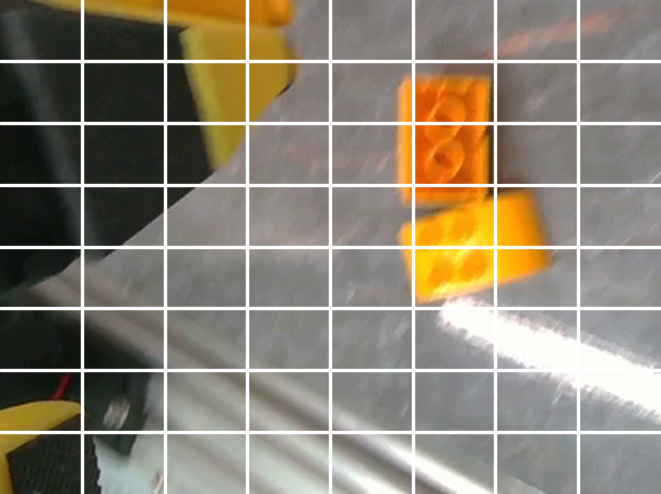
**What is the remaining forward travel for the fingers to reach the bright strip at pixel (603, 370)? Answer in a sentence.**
The bright strip at pixel (603, 370) lies ahead of the gripper tips, along the gripper axis, by 14.4 centimeters.

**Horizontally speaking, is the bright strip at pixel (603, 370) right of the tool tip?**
Yes.

